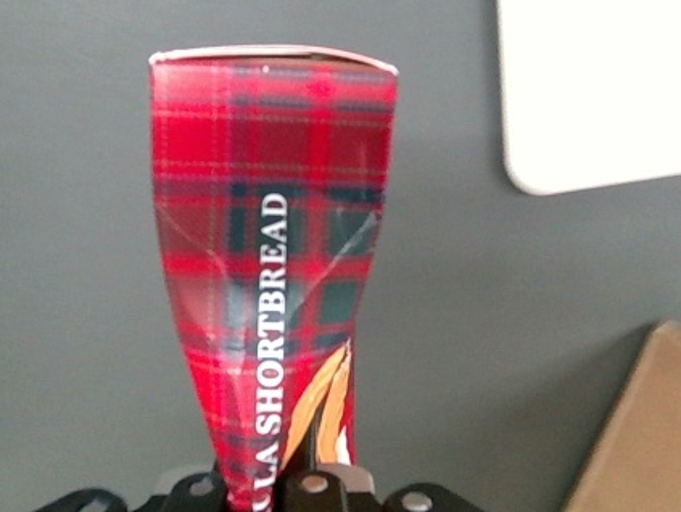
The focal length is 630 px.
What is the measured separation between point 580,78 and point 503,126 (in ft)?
0.226

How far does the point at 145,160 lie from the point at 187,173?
0.392m

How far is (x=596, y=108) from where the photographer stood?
49.8 cm

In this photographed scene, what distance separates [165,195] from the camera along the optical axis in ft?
0.337

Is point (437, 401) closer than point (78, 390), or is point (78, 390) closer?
point (78, 390)

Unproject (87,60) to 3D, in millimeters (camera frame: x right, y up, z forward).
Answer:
(-184, 142, 439)

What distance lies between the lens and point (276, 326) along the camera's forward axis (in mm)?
110

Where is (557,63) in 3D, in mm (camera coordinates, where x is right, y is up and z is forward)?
(167, 149, 481)

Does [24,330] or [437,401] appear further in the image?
[437,401]

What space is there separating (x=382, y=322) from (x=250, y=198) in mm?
442

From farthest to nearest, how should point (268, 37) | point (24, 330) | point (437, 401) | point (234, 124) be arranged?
1. point (437, 401)
2. point (24, 330)
3. point (268, 37)
4. point (234, 124)

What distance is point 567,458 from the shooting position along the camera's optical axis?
60.7cm

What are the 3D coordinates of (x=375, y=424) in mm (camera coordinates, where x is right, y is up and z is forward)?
(31, -150, 567)

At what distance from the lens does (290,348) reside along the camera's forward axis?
0.112 m

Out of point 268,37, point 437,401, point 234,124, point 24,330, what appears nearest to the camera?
point 234,124

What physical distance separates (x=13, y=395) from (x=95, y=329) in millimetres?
92

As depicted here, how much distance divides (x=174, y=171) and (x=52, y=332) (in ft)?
1.492

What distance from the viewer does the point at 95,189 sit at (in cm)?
46.8

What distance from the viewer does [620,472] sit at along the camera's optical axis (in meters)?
0.555

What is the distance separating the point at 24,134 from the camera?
1.473 ft

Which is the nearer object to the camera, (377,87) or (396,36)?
(377,87)

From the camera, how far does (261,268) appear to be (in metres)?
0.106

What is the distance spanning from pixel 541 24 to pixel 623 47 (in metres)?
0.069
